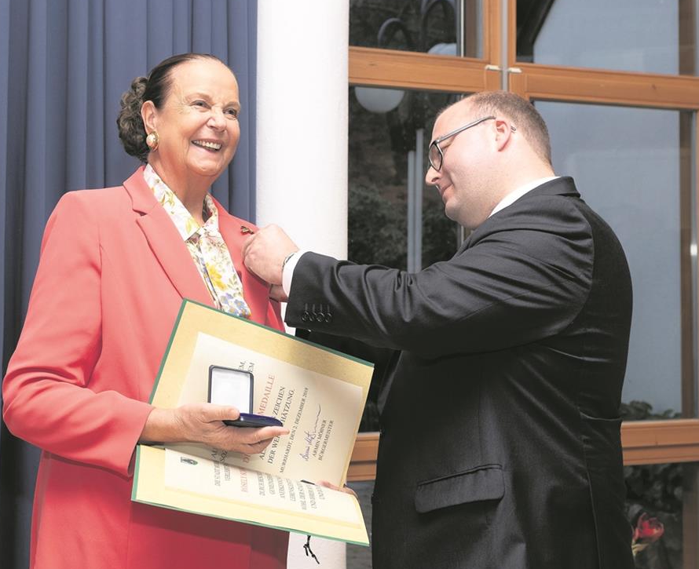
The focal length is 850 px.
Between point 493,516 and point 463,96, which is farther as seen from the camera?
point 463,96

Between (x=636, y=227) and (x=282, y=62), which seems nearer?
(x=282, y=62)

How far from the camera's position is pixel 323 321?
1699 mm

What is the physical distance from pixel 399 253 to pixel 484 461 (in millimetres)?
1887

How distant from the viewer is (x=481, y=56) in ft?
11.8

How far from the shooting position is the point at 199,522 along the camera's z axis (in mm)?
1714

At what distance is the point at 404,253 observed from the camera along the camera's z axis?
3.52 m

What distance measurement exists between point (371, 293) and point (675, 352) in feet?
8.61

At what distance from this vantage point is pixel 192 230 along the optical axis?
5.99 ft

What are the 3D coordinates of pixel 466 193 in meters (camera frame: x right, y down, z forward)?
(0.27, -0.21, 1.96)

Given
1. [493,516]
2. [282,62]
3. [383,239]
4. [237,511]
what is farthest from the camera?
[383,239]

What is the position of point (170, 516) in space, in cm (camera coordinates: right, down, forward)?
(-35, 46, 168)

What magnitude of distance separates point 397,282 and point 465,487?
432 mm

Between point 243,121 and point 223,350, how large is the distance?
56.7 inches

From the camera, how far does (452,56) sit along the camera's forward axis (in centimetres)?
354

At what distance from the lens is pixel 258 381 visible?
1601 mm

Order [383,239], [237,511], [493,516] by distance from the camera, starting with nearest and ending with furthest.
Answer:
[237,511] → [493,516] → [383,239]

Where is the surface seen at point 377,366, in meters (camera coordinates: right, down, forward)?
(0.07, 0.22, 2.22)

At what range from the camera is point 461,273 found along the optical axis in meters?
1.67

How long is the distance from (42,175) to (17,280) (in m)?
0.33

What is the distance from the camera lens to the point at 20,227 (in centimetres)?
255

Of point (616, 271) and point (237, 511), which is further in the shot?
point (616, 271)

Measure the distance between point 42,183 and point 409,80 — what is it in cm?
157
